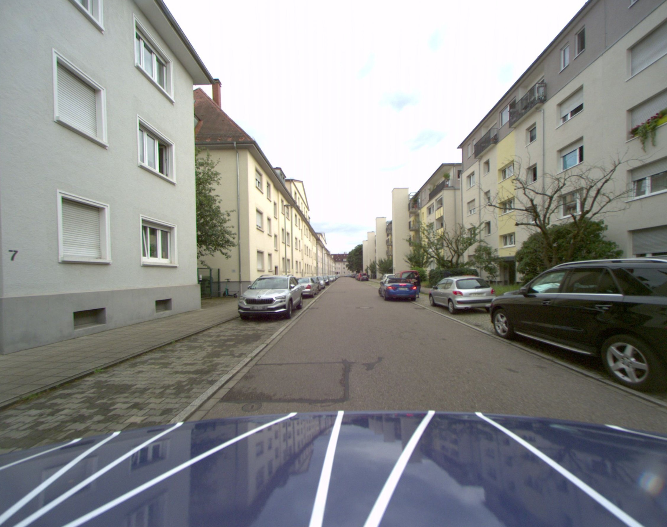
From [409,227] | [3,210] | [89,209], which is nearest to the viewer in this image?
[3,210]

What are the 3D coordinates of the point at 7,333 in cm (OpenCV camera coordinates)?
(-601, 130, 508)

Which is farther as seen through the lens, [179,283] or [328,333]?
[179,283]

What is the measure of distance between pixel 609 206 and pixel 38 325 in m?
18.9

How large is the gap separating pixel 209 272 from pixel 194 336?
12.0m

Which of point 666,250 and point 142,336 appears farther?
point 666,250

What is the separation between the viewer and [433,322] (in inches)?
372

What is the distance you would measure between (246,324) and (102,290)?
404 centimetres

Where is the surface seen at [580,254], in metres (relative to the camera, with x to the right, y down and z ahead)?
(11.86, -0.43, 12.54)

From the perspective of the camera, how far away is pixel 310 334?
24.8 ft

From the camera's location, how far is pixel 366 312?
1196 centimetres

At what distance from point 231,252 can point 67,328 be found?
29.3 feet

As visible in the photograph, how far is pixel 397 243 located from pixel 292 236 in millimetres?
20794

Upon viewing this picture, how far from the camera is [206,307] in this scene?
13.3 meters

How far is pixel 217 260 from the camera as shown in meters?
18.4

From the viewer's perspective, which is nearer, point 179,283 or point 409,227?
point 179,283

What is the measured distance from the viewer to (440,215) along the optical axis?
3600 centimetres

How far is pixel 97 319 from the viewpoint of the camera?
23.1 ft

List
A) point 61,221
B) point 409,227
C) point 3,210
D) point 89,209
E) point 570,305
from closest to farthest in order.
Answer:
point 570,305
point 3,210
point 61,221
point 89,209
point 409,227

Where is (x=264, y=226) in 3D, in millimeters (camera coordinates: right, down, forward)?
(-5471, -2883, 21741)

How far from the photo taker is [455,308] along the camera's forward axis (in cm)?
984

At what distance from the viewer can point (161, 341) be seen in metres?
6.77

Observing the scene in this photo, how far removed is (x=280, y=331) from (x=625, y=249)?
52.1ft
